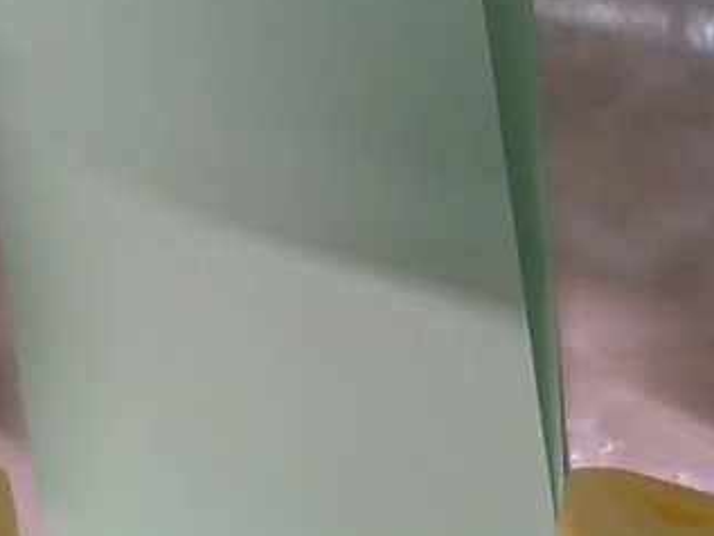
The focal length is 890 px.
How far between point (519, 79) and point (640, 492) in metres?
0.048

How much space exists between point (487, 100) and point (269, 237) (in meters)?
0.039

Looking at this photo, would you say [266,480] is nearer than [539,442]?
No

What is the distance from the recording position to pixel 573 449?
0.385 ft

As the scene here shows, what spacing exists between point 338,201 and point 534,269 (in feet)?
0.091

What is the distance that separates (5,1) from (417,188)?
0.255 ft

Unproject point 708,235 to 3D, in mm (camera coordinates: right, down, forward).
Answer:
(39, -4, 103)

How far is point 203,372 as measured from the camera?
0.142 metres

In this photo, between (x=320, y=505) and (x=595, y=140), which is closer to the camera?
(x=595, y=140)

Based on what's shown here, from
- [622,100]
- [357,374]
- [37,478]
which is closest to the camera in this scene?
[622,100]

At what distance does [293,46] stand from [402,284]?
3.6 cm

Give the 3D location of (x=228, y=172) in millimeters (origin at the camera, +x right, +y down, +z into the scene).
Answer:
(-19, -14, 129)

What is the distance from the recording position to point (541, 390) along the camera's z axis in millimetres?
117

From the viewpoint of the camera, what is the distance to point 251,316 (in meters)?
0.134

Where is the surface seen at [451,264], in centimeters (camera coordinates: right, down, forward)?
(1.2, -0.1, 11.8)

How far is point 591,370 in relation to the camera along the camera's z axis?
11.3cm

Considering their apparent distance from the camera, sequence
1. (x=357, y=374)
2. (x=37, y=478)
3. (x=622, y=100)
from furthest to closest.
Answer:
(x=37, y=478), (x=357, y=374), (x=622, y=100)

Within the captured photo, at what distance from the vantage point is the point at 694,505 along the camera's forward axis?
0.085 metres

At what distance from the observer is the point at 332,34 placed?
116 millimetres

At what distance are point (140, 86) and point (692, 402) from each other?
0.286 feet

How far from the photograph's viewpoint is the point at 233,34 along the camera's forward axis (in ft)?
0.401

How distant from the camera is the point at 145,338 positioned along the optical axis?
0.145m

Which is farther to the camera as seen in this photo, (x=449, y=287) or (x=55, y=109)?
(x=55, y=109)
